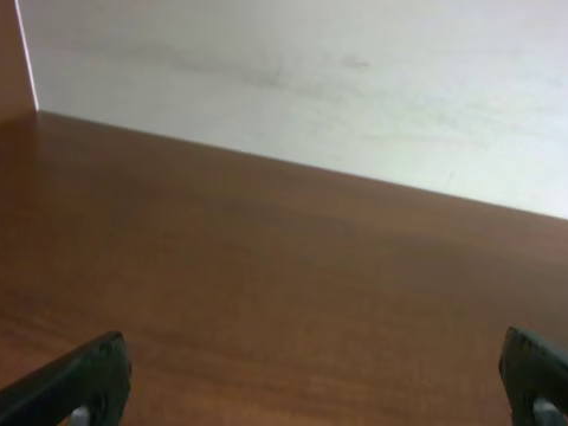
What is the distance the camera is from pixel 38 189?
0.480 m

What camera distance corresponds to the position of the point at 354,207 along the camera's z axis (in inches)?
20.90

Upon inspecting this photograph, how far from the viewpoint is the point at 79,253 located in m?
0.386

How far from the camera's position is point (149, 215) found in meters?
0.457

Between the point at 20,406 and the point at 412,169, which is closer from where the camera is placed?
the point at 20,406

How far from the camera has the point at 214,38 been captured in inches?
22.95

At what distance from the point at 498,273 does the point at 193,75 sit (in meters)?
0.522

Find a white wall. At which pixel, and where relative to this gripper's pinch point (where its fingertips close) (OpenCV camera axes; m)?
(413, 96), offset (0.185, -0.207, 0.459)

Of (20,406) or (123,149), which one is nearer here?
(20,406)

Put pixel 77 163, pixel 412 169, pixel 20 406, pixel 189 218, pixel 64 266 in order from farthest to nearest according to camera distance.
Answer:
pixel 412 169 → pixel 77 163 → pixel 189 218 → pixel 64 266 → pixel 20 406

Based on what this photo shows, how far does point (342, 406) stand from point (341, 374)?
0.026m

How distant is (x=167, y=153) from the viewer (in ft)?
2.021

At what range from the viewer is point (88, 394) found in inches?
3.24

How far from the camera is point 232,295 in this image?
0.357m

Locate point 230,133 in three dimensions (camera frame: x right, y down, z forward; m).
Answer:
(-0.087, -0.132, 0.646)

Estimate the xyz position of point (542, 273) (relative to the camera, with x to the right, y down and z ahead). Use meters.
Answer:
(0.317, 0.075, 0.441)

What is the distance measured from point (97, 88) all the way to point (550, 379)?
28.89 inches

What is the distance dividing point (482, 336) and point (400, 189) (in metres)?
0.301
